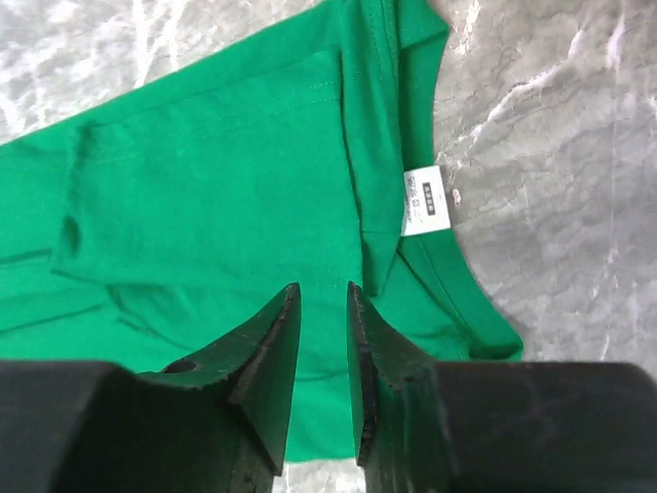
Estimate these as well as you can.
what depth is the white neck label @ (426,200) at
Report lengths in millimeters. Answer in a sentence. The depth of the white neck label @ (426,200) is 196 mm.
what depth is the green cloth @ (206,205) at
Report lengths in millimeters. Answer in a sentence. The depth of the green cloth @ (206,205) is 225 mm.
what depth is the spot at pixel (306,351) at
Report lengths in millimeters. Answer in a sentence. The depth of the spot at pixel (306,351) is 227 mm.
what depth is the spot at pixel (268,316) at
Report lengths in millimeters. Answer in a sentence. The depth of the spot at pixel (268,316) is 112 mm.
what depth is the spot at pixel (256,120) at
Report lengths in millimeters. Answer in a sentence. The depth of the spot at pixel (256,120) is 212 mm.
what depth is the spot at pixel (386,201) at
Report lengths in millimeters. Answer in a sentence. The depth of the spot at pixel (386,201) is 196 mm.
